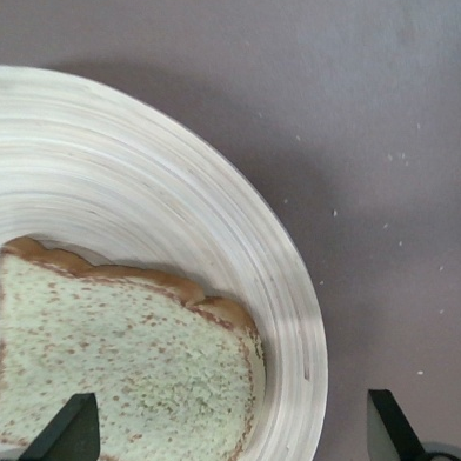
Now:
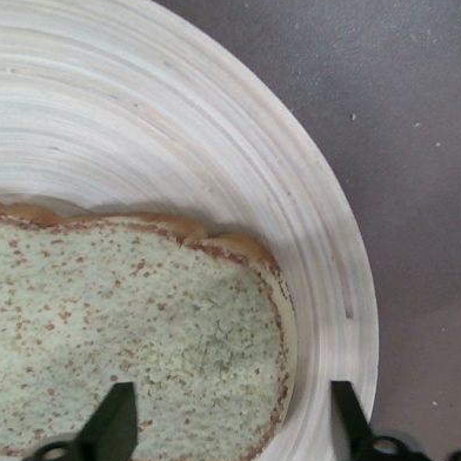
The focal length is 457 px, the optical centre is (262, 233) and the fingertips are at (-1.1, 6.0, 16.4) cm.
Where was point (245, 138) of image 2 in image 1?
[243, 233]
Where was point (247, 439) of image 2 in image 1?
[215, 460]
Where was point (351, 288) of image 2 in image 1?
[310, 357]
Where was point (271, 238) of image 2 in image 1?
[254, 307]
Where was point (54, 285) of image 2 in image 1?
[79, 320]
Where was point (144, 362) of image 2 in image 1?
[141, 390]
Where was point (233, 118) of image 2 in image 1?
[236, 217]
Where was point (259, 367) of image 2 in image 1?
[231, 407]
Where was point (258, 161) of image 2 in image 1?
[251, 251]
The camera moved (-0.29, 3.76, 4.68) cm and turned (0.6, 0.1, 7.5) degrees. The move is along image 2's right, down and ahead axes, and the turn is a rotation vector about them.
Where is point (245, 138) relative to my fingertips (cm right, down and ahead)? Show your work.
In image 1: (243, 233)
Lens distortion: small
With the camera's turn undone = (243, 233) rotated by (-0.6, -0.1, -7.5) degrees = (243, 240)
Shift in y = 240 - 138 = 102 px
Pixels from centre = 240 - 233 = 7 px
Depth = (focal length · move down - pixels from centre · move ahead) / shift = (457 · 3.76 - 7 · 4.68) / 102 = (1718.32 - 32.76) / 102 = 1685.56 / 102 = 16.5 cm
Right of the camera = (x - centre x) · depth / focal length = (245 - 262) · 16.5 / 457 = -0.6 cm
Down from the camera = (y - centre y) · depth / focal length = (138 - 233) · 16.5 / 457 = -3.4 cm
Offset = (right, down, depth) - fingertips = (-0.6, -3.4, 16.5) - (-1.1, 6.0, 16.4) = (0.5, -9.4, 0.1) cm
Between the fingers? no
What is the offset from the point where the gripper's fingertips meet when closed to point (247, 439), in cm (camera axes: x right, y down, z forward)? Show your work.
In image 1: (215, 460)
Lens distortion: small
With the camera's turn undone = (215, 460) rotated by (-0.6, -0.1, -7.5) degrees = (244, 470)
Shift in y = 470 - 439 = 31 px
Pixels from centre = 470 - 233 = 237 px
Depth = (focal length · move down - pixels from centre · move ahead) / shift = (457 · 3.76 - 237 · 4.68) / 31 = (1718.32 - 1109.16) / 31 = 609.16 / 31 = 19.7 cm
Right of the camera = (x - centre x) · depth / focal length = (247 - 262) · 19.7 / 457 = -0.6 cm
Down from the camera = (y - centre y) · depth / focal length = (439 - 233) · 19.7 / 457 = 8.9 cm
Offset = (right, down, depth) - fingertips = (-0.6, 8.9, 19.7) - (-1.1, 6.0, 16.4) = (0.5, 2.9, 3.3) cm
Between the fingers? no
